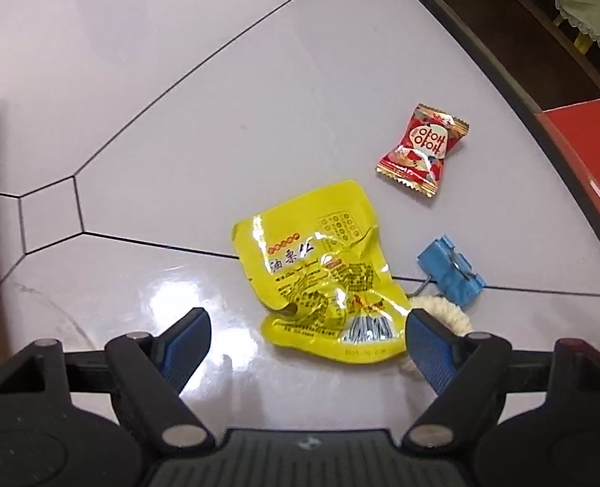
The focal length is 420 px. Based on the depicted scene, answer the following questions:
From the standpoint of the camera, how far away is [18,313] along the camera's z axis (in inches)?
8.35

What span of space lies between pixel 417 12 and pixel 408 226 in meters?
0.235

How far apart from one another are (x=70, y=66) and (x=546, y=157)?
1.316ft

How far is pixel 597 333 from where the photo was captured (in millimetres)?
240

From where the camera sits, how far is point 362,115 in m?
0.291

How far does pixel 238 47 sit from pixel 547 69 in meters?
1.710

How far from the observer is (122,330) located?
217mm

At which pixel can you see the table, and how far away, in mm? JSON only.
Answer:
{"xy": [203, 80], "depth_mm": 292}

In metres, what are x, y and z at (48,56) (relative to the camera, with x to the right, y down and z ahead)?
(-0.222, -0.159, 0.294)

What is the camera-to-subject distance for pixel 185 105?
0.281 metres

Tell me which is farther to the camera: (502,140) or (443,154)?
(502,140)

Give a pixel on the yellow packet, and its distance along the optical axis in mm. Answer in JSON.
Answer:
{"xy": [319, 269], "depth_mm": 223}

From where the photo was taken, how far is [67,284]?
223 mm

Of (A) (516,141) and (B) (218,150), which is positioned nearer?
(B) (218,150)

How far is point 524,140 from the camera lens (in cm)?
30.0

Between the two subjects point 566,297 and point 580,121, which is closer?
point 566,297

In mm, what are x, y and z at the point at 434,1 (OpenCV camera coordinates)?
(137, -246, 364)

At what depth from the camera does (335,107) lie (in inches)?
11.47

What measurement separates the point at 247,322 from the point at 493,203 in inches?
7.27
